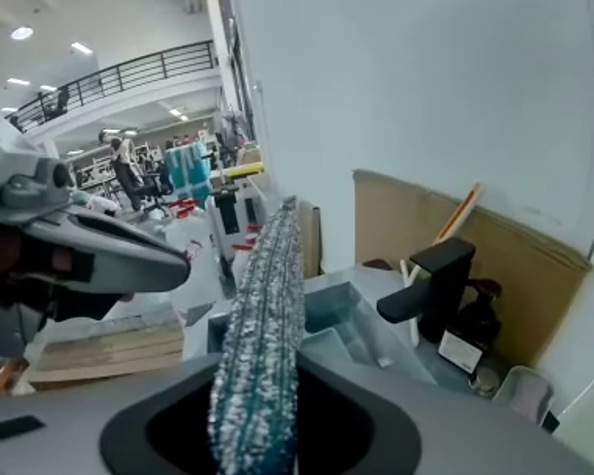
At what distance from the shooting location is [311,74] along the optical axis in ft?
2.662

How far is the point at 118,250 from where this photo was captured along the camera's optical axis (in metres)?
0.111

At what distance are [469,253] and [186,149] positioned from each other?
2457 millimetres

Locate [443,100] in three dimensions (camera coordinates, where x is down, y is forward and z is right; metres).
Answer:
(-0.241, 0.356, 0.264)

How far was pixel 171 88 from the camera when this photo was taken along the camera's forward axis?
4643 millimetres

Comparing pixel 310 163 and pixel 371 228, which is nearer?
pixel 371 228

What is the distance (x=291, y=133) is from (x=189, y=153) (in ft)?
4.679

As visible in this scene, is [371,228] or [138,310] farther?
[138,310]

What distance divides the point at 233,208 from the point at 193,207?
0.849 feet

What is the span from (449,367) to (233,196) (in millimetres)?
1259

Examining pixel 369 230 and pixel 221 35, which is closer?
pixel 369 230

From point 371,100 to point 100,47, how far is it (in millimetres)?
6846

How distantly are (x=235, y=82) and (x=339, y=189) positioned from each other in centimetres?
504.0

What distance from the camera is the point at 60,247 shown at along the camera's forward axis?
0.301 ft

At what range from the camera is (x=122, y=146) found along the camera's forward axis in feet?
12.150

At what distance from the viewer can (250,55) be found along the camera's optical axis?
5.528 feet

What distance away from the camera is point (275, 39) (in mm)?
1058

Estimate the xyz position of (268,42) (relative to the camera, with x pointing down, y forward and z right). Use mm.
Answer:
(-1179, 1180, -147)

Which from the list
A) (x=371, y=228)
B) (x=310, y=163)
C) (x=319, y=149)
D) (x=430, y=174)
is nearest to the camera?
(x=430, y=174)

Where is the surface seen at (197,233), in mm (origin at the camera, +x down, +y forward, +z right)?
(-24, 1298, -579)

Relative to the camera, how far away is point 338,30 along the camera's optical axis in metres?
0.564

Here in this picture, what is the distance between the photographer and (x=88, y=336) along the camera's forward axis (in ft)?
3.876

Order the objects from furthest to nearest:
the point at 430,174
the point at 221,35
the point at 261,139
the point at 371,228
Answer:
the point at 221,35
the point at 261,139
the point at 371,228
the point at 430,174
